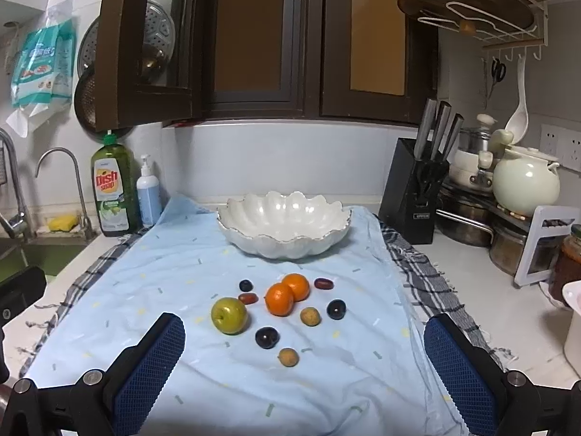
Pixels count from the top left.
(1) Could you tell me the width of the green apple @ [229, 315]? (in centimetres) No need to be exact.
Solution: I'd say 5cm.
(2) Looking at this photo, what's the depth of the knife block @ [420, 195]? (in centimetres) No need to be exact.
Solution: It's roughly 60cm from the lens.
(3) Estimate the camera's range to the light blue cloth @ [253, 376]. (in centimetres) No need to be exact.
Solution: Estimated at 29cm.
